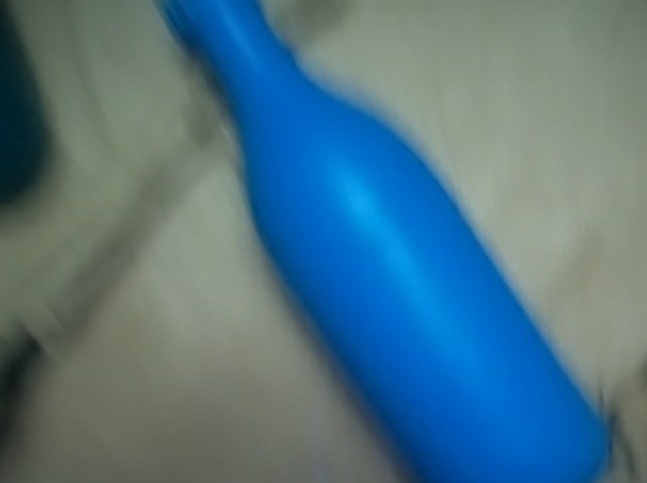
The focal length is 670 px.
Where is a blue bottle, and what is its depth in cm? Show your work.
Pixel: (390, 282)
Opposite edges: (291, 294), (445, 191)
Span in pixels = √((445 − 291)² + (294 − 191)²) = 185 px
Real span ≈ 3.1 cm
Distance from the camera = focal length × real span ÷ span in pixels = 670 × 3.1 ÷ 185 = 11.2 cm
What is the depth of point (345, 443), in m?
0.13
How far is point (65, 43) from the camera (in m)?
0.13
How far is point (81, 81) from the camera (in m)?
0.13
